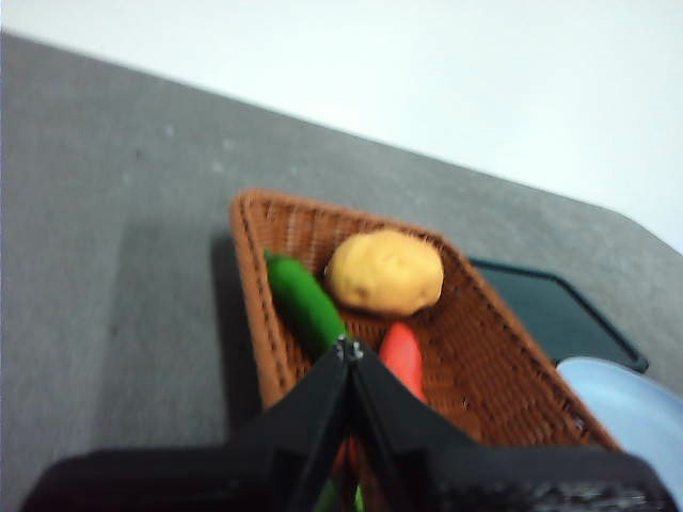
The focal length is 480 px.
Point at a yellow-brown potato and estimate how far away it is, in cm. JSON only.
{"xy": [385, 272], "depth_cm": 32.8}
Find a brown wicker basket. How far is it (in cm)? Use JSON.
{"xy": [489, 379], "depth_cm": 32.3}
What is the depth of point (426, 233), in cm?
41.0
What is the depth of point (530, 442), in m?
0.287
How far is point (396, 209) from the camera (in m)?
0.582
